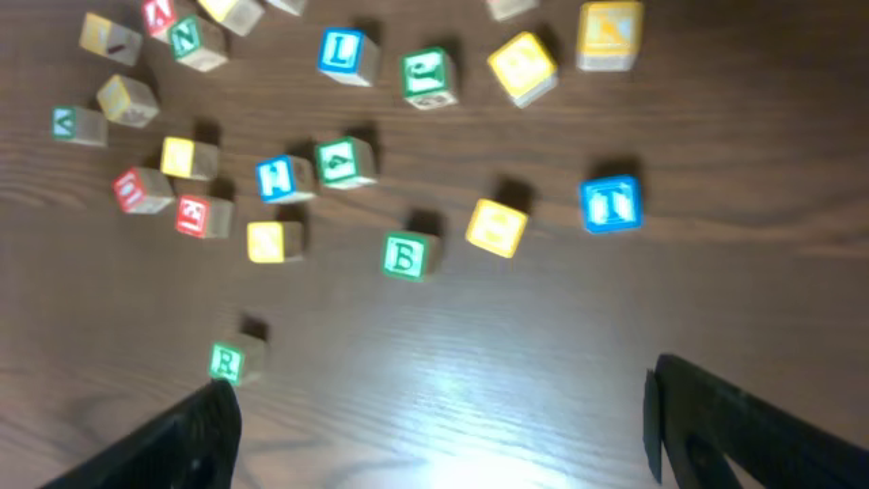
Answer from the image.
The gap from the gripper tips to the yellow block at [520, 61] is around 23.8 cm.
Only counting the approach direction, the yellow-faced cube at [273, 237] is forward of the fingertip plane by 23.3 cm.
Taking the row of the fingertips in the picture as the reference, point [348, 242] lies above it.
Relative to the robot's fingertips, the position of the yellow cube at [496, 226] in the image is higher.
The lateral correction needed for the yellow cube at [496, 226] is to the right.
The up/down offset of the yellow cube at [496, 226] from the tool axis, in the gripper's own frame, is 3.7 cm down.
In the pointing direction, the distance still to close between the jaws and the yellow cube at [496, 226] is 19.1 cm.
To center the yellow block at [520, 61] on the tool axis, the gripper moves 5.5 cm right and 6.0 cm up.
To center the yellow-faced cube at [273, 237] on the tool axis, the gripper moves 12.1 cm left and 6.4 cm down.
